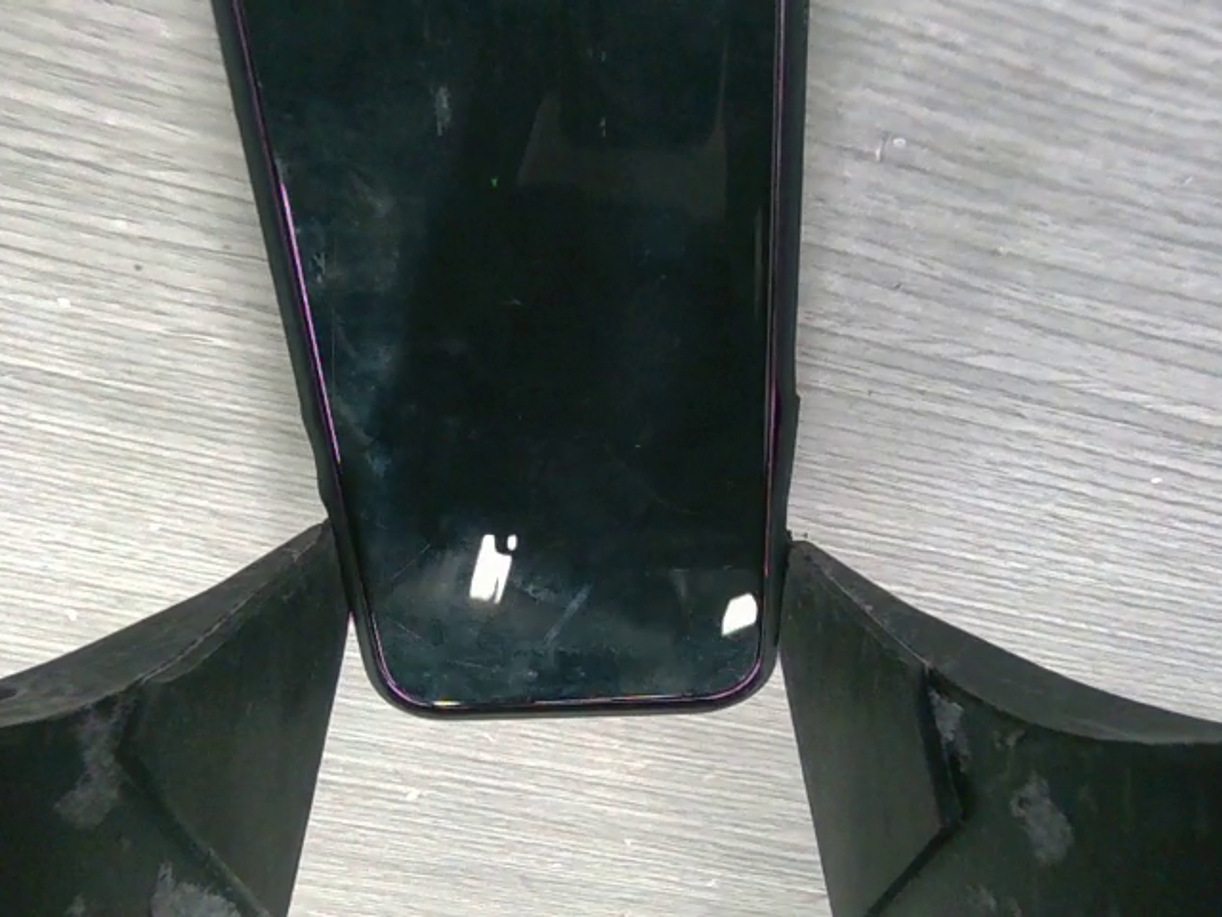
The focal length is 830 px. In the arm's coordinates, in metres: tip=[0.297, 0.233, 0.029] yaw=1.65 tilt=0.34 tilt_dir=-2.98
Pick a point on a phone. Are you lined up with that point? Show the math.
Phone: at (526, 153)
Where the gripper would land: (562, 554)
Offset right in the image ≈ -0.006 m
Offset up in the image ≈ 0.069 m
Image right, in the arm's axes = (cos(yaw), sin(yaw)) = (cos(1.65), sin(1.65)) = (-0.079, 0.997)
Image up, in the arm's axes = (-sin(yaw), cos(yaw)) = (-0.997, -0.079)
Move = offset right × image right + offset up × image up = -0.006 × (-0.079, 0.997) + 0.069 × (-0.997, -0.079) = (-0.068, -0.011) m
New position = tip + move = (0.297, 0.233) + (-0.068, -0.011) = (0.229, 0.222) m
Distance to move = √((-0.068)² + (-0.011)²) = 0.069 m
Lined up (within 0.02 m)? 0.069 ≥ 0.02, so no
